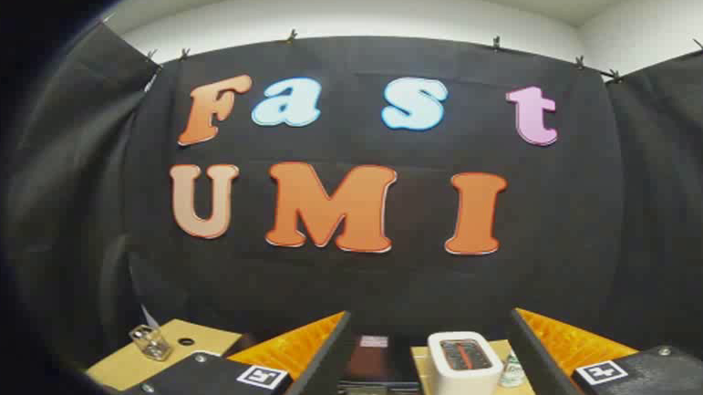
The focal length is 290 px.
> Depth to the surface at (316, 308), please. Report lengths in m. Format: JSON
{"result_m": 0.726}
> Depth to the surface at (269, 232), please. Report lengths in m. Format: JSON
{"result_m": 0.761}
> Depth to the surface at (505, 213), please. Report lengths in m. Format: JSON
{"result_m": 0.692}
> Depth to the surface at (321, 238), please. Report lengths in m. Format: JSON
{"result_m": 0.739}
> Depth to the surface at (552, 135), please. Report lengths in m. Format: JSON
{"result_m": 0.696}
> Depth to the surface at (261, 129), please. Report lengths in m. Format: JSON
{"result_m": 0.794}
